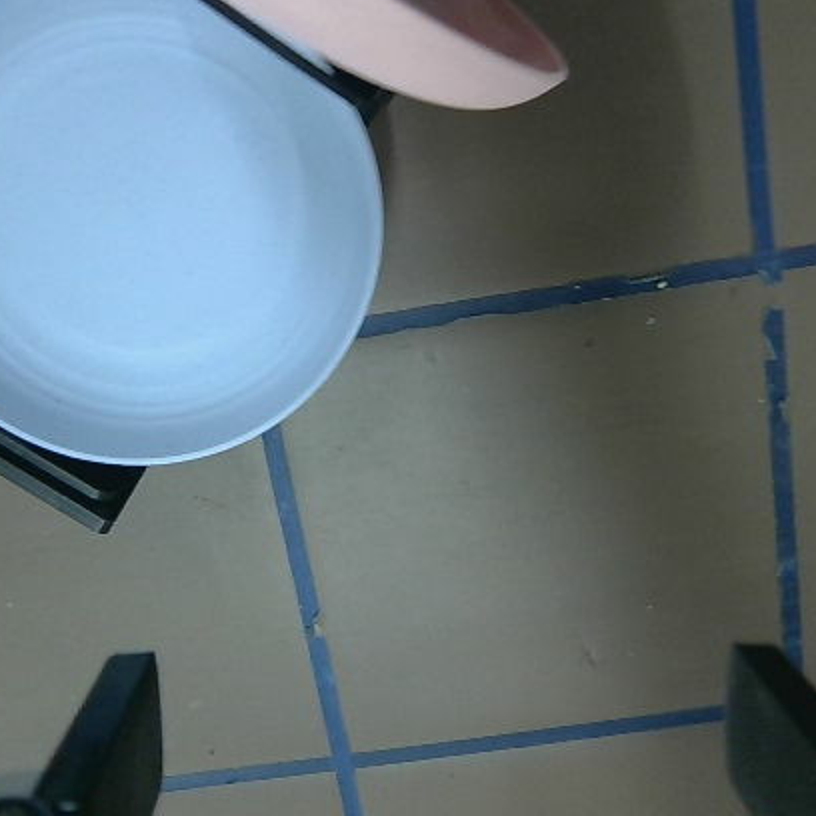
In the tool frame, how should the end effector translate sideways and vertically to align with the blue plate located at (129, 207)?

left by 116 millimetres, up by 87 millimetres

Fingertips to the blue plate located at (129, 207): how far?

291 millimetres

